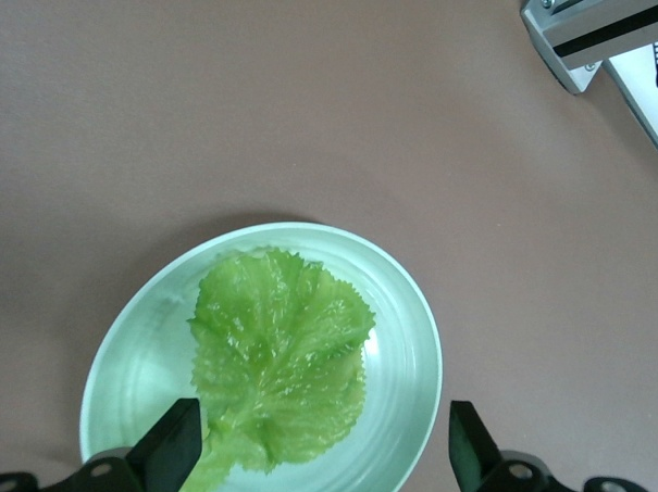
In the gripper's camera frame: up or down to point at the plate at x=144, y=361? up
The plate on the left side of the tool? yes
